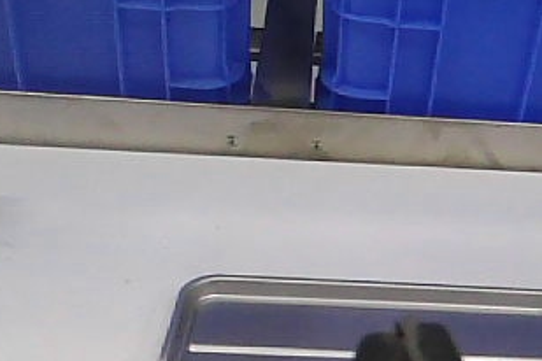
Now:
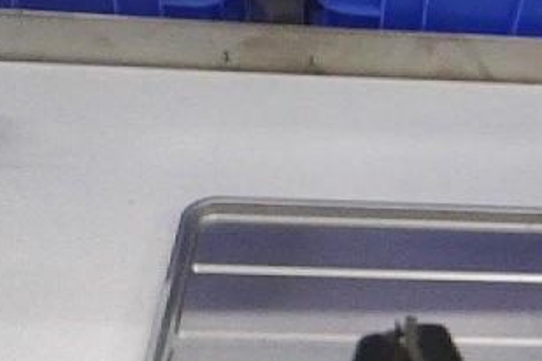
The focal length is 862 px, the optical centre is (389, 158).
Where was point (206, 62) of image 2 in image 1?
[210, 146]
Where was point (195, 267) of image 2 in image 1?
[192, 347]
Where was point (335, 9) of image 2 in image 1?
[342, 93]
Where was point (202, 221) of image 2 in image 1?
[201, 300]
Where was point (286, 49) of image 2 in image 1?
[292, 133]
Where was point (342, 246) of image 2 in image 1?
[348, 327]
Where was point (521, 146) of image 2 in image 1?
[531, 230]
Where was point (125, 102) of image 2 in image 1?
[126, 183]
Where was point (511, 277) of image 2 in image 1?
out of view
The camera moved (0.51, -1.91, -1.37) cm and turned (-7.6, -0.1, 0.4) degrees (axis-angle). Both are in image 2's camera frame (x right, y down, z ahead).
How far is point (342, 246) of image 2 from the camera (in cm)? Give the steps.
Same point in image 1: (348, 327)
Lens distortion: small
Without the rotation = (348, 327) rotated by (7.6, 0.1, -0.4) degrees = (351, 211)
Shift in y = 211 - 246 = -35 px
Pixels from centre = 211 - 158 = 53 px
Depth = (focal length · move down - pixels from centre · move ahead) / shift = (862 · (-1.91) - 53 · (-1.37)) / (-35) = (-1646.42 - (-72.61)) / (-35) = -1573.81 / (-35) = 45.0 cm
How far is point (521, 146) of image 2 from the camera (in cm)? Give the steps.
Same point in image 1: (531, 230)
Lens distortion: small
Without the rotation = (531, 230) rotated by (7.6, 0.1, -0.4) degrees = (532, 114)
Shift in y = 114 - 146 = -32 px
Pixels from centre = 114 - 158 = -44 px
Depth = (focal length · move down - pixels from centre · move ahead) / shift = (862 · (-1.91) - (-44) · (-1.37)) / (-32) = (-1646.42 - 60.28) / (-32) = -1706.7 / (-32) = 53.3 cm
